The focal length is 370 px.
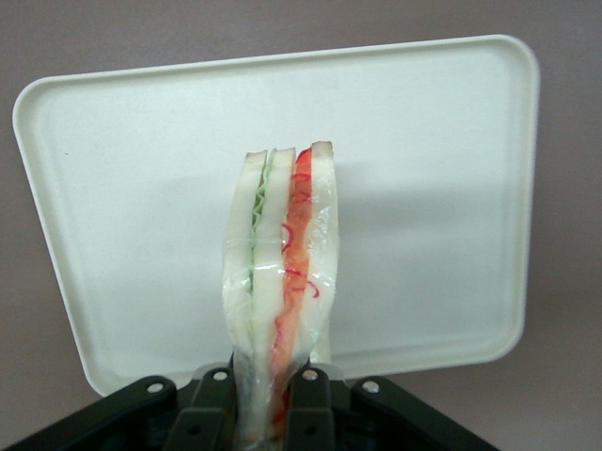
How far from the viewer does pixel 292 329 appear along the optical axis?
4.81 inches

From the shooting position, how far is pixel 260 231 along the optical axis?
14.1 centimetres

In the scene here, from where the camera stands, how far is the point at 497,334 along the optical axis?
32.9 centimetres

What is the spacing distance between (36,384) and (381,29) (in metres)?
0.41

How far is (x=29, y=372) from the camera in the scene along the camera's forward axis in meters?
0.32

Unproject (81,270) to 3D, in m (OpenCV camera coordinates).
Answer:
(-0.180, 0.032, 0.293)

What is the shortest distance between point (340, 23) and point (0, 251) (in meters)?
0.32

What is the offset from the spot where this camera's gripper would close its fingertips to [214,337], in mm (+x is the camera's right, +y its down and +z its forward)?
(-64, 40, 151)

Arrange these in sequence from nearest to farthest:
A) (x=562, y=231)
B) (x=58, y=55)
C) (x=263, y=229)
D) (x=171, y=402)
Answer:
(x=171, y=402)
(x=263, y=229)
(x=58, y=55)
(x=562, y=231)

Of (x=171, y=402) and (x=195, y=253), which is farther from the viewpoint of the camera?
(x=195, y=253)

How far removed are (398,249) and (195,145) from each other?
0.18m

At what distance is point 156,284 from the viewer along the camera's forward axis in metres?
0.30

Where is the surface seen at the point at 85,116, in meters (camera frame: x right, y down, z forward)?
(-0.160, -0.084, 0.265)

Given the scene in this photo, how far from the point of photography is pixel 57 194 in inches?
10.91

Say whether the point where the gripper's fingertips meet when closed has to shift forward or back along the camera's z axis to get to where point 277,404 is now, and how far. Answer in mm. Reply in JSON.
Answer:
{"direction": "back", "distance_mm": 50}

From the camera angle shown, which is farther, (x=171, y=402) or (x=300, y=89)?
(x=300, y=89)

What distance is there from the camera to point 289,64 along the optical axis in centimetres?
26.4

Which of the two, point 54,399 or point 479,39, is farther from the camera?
point 54,399

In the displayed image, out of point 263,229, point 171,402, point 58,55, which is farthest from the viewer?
point 58,55

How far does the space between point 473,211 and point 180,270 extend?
0.804 feet

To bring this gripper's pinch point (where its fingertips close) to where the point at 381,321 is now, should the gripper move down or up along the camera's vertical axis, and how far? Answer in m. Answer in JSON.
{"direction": "down", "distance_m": 0.028}

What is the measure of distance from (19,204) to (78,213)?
0.148 ft

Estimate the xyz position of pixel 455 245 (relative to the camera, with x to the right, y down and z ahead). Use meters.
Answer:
(0.127, 0.013, 0.305)

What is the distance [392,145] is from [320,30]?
9.9 centimetres

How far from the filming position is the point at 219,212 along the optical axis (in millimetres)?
288

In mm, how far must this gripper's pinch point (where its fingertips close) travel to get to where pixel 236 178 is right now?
156

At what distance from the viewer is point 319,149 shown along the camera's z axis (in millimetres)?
181
